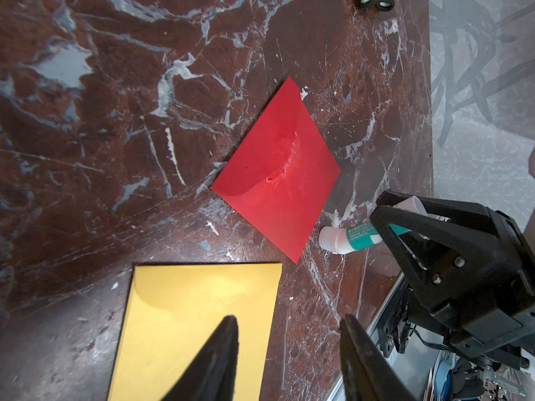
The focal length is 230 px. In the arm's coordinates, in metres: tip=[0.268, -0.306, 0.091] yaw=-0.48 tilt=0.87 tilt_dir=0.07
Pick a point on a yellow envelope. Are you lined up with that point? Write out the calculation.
Yellow envelope: pixel (182, 298)
Spot straight below the gripper: (206, 275)
Offset right in the picture ≈ -0.016 m
Offset up in the picture ≈ -0.010 m
Picture right, in the arm's axes = (cos(yaw), sin(yaw)) = (cos(-0.48), sin(-0.48)) = (0.887, -0.462)
Picture up, in the arm's axes = (-sin(yaw), cos(yaw)) = (0.462, 0.887)
Move = offset right · picture right + offset up · picture up = -0.016 · (0.887, -0.462) + (-0.010) · (0.462, 0.887) = (-0.019, -0.001) m
Goal = tip + move = (0.268, -0.306) + (-0.019, -0.001) = (0.249, -0.307) m
Length of the move = √((-0.019)² + (-0.001)²) = 0.019 m
Lined up (within 0.02 m)? 0.019 < 0.02, so yes
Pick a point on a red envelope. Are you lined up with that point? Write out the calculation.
Red envelope: pixel (276, 180)
Spot straight below the gripper: (206, 275)
Offset right in the picture ≈ 0.058 m
Offset up in the picture ≈ 0.060 m
Picture right, in the arm's axes = (cos(yaw), sin(yaw)) = (cos(-0.48), sin(-0.48)) = (0.887, -0.462)
Picture up, in the arm's axes = (-sin(yaw), cos(yaw)) = (0.462, 0.887)
Move = offset right · picture right + offset up · picture up = 0.058 · (0.887, -0.462) + 0.060 · (0.462, 0.887) = (0.079, 0.026) m
Goal = tip + move = (0.268, -0.306) + (0.079, 0.026) = (0.347, -0.280) m
Length of the move = √(0.079² + 0.026²) = 0.083 m
Lined up (within 0.02 m)? 0.083 ≥ 0.02, so no
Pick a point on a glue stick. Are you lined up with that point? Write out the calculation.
Glue stick: pixel (341, 241)
Spot straight below the gripper: (206, 275)
Offset right in the picture ≈ 0.121 m
Offset up in the picture ≈ 0.006 m
Picture right, in the arm's axes = (cos(yaw), sin(yaw)) = (cos(-0.48), sin(-0.48)) = (0.887, -0.462)
Picture up, in the arm's axes = (-sin(yaw), cos(yaw)) = (0.462, 0.887)
Move = offset right · picture right + offset up · picture up = 0.121 · (0.887, -0.462) + 0.006 · (0.462, 0.887) = (0.110, -0.051) m
Goal = tip + move = (0.268, -0.306) + (0.110, -0.051) = (0.378, -0.357) m
Length of the move = √(0.110² + (-0.051)²) = 0.121 m
Lined up (within 0.02 m)? 0.121 ≥ 0.02, so no
